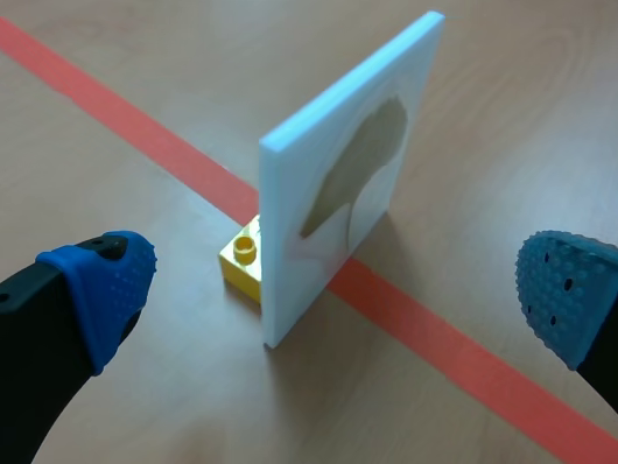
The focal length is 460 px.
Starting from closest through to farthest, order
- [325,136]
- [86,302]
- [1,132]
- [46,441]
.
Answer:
[86,302]
[325,136]
[46,441]
[1,132]

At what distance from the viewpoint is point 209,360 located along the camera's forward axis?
17.2 cm

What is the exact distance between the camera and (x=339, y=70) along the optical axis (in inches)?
10.65

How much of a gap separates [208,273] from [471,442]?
0.391 ft

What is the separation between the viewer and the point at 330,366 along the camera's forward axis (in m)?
0.175

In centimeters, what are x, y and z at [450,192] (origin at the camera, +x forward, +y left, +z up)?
(22.6, -6.9, 1.9)

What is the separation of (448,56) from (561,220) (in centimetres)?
12.7

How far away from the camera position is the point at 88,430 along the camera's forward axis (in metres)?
0.156

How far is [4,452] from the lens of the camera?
7.0 centimetres

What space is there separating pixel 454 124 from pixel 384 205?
0.265ft

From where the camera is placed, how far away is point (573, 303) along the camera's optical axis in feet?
0.305

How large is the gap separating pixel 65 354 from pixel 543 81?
0.294m

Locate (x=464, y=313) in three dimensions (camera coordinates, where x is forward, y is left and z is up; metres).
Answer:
(0.191, -0.064, -0.034)

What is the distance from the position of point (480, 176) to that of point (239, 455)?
0.560 ft

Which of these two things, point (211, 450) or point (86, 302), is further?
point (211, 450)

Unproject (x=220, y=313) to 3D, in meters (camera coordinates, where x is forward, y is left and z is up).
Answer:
(0.183, 0.035, -0.032)

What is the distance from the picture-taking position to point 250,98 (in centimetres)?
25.2

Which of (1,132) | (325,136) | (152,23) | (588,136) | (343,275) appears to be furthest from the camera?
(152,23)

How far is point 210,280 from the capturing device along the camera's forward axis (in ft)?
0.624

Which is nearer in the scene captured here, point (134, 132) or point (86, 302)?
point (86, 302)

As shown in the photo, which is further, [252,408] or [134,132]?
[134,132]

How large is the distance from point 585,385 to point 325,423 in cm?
10.3

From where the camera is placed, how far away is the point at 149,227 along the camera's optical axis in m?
0.202
